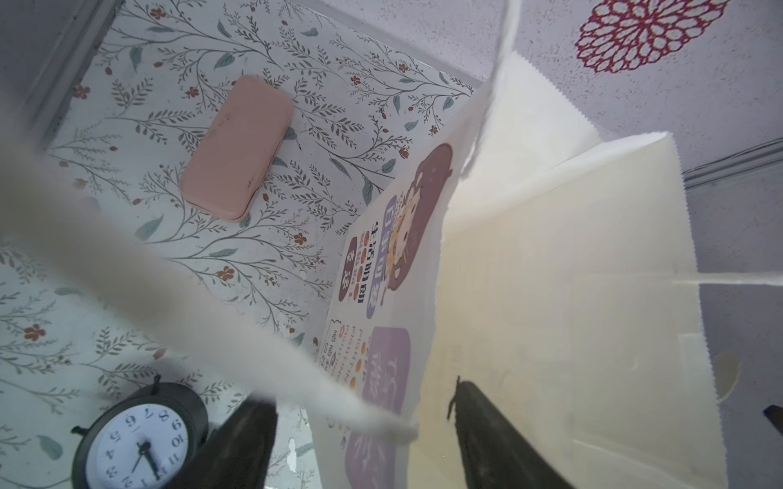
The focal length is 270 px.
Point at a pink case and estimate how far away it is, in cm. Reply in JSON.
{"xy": [221, 180], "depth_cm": 30.0}
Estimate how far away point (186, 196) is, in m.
0.292
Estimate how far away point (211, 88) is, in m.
0.346
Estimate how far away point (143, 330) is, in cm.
27.1
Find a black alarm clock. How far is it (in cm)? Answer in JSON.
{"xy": [140, 443], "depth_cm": 23.5}
